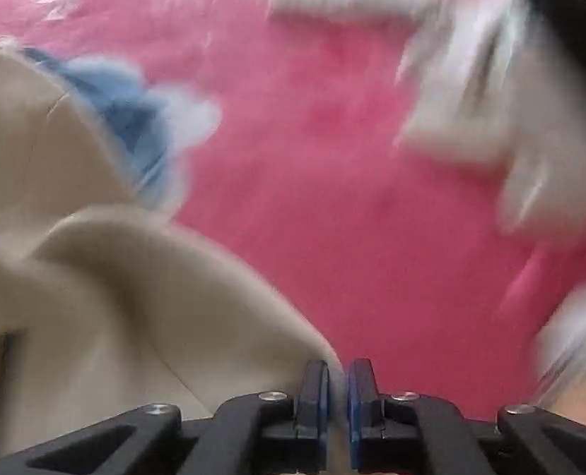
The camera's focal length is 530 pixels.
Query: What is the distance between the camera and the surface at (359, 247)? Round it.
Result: Roughly 36 centimetres.
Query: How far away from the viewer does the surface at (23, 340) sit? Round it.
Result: Roughly 22 centimetres.
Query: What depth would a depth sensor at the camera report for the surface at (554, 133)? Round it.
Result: Roughly 38 centimetres.
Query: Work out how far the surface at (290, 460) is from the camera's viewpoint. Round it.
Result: Roughly 9 centimetres.
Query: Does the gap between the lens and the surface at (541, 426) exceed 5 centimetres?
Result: Yes.
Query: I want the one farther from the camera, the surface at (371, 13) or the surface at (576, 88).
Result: The surface at (371, 13).
